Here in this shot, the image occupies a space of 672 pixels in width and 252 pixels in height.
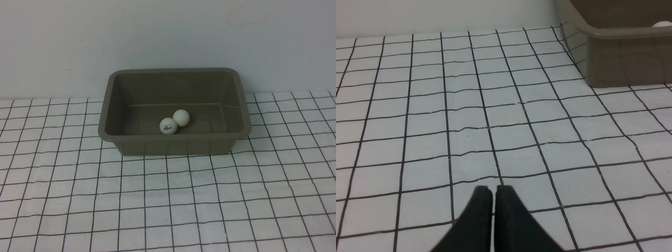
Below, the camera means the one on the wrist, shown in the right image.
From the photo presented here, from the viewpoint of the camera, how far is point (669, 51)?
1.253 feet

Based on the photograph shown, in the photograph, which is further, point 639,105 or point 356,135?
point 639,105

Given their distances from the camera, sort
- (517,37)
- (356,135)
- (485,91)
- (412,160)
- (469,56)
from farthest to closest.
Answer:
(517,37) > (469,56) > (485,91) > (356,135) > (412,160)

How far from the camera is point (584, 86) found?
435 millimetres

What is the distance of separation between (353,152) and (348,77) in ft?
0.544

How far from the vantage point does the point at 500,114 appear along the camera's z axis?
389 mm

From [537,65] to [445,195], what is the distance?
266 millimetres

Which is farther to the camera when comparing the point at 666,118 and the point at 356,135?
the point at 666,118

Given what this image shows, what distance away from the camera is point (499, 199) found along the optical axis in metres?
0.102

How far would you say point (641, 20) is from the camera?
555 millimetres

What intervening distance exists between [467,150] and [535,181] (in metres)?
0.082

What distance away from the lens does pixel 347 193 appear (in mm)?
292

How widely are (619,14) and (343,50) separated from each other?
46.5 centimetres

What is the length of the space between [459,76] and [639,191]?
0.278 metres

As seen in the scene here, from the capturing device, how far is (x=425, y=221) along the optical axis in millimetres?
272

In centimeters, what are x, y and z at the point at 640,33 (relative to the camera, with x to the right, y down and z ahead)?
(14.7, -9.9, 35.2)

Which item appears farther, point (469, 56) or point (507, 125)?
point (469, 56)

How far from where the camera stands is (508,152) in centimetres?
33.7

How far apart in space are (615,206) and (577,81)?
0.676 feet

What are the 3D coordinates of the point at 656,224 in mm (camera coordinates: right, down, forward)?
(129, 84, 276)

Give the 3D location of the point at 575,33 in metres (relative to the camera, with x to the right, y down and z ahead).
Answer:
(0.094, -0.122, 0.427)

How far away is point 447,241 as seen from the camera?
77 millimetres

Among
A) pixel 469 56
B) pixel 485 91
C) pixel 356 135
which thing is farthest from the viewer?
pixel 469 56
